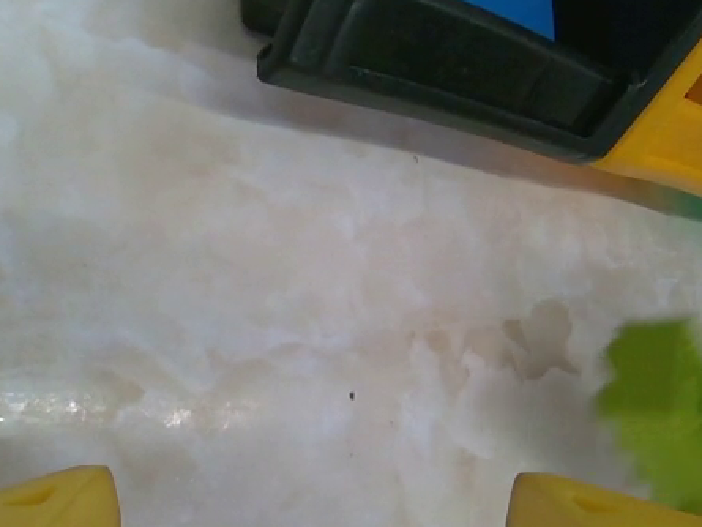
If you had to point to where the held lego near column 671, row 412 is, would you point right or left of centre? right
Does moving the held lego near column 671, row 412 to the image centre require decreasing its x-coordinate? yes
